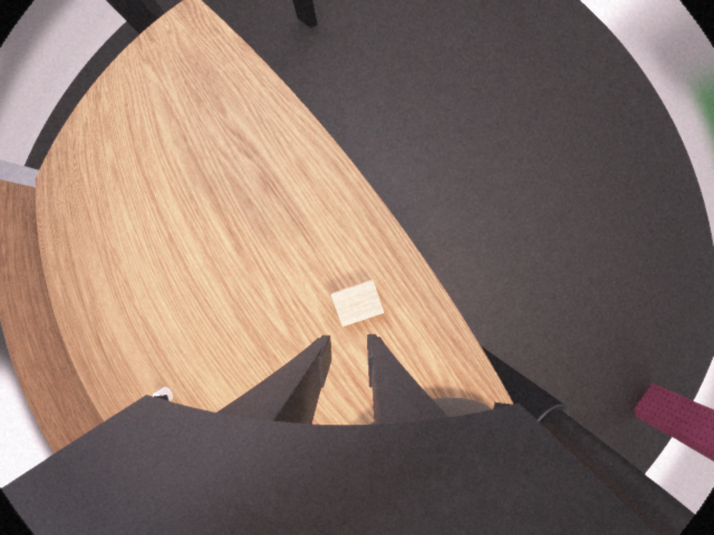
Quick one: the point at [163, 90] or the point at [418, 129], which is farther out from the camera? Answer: the point at [418, 129]
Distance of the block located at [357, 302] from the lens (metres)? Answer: about 0.285 metres
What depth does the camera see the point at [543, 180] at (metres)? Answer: about 1.126 metres
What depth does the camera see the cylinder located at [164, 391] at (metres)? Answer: about 0.305 metres
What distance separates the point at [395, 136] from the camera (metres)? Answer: about 1.146 metres
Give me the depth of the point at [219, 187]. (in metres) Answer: about 0.312 metres
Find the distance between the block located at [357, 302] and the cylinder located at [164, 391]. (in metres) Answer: about 0.350 metres
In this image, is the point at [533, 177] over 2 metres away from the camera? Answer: no
